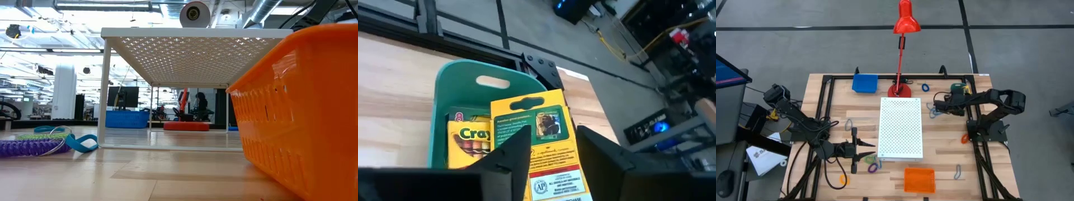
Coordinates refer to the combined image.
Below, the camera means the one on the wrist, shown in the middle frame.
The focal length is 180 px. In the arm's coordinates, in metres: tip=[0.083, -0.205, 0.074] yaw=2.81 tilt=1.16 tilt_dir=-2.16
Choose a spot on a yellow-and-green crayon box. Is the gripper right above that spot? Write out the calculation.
Yellow-and-green crayon box: at (467, 146)
Where the gripper would land: (496, 180)
Gap right in the image ≈ -0.038 m
Gap up in the image ≈ 0.008 m
Image right, in the arm's axes = (cos(yaw), sin(yaw)) = (cos(2.81), sin(2.81)) = (-0.946, 0.326)
Image up, in the arm's axes = (-sin(yaw), cos(yaw)) = (-0.326, -0.946)
Move = gap right · image right + gap up · image up = -0.038 · (-0.946, 0.326) + 0.008 · (-0.326, -0.946) = (0.033, -0.020) m
New position = tip + move = (0.083, -0.205) + (0.033, -0.020) = (0.116, -0.225) m
Distance to move = √(0.033² + (-0.020)²) = 0.039 m
Lined up (within 0.02 m)? 0.039 ≥ 0.02, so no
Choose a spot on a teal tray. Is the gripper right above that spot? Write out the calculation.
Teal tray: at (459, 78)
Where the gripper would land: (496, 180)
Gap right in the image ≈ -0.062 m
Gap up in the image ≈ 0.059 m
Image right, in the arm's axes = (cos(yaw), sin(yaw)) = (cos(2.81), sin(2.81)) = (-0.946, 0.326)
Image up, in the arm's axes = (-sin(yaw), cos(yaw)) = (-0.326, -0.946)
Move = gap right · image right + gap up · image up = -0.062 · (-0.946, 0.326) + 0.059 · (-0.326, -0.946) = (0.039, -0.076) m
New position = tip + move = (0.083, -0.205) + (0.039, -0.076) = (0.122, -0.281) m
Distance to move = √(0.039² + (-0.076)²) = 0.085 m
Lined up (within 0.02 m)? 0.085 ≥ 0.02, so no
